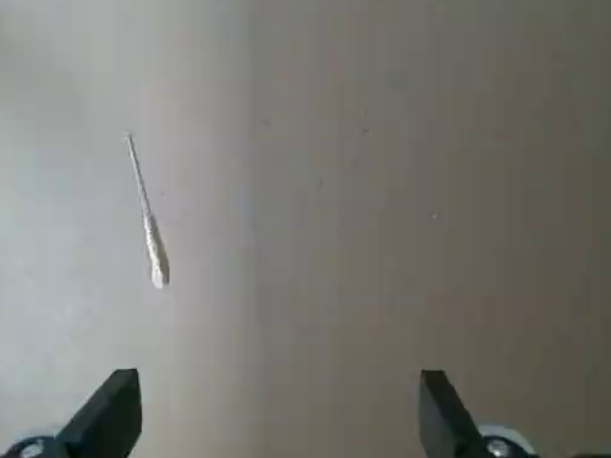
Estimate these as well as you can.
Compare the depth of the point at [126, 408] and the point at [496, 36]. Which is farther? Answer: the point at [496, 36]
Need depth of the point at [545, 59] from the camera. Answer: 21.1 inches
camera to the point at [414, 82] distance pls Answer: 21.5 inches
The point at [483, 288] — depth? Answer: 22.8 inches
